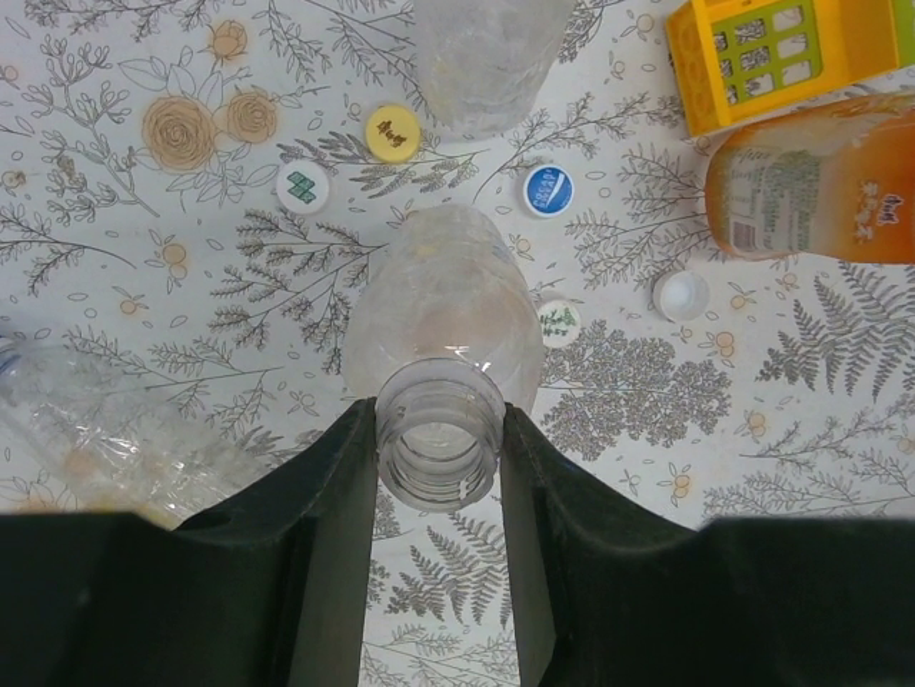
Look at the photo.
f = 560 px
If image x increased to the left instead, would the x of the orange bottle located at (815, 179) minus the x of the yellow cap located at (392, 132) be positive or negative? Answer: Negative
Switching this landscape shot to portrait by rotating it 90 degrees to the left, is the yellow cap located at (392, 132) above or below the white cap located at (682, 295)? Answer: Below
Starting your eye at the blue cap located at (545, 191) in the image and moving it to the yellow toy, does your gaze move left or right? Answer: Right
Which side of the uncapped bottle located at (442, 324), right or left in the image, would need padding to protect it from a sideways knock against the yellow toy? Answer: Right
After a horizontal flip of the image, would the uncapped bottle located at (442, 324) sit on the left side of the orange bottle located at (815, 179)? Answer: No
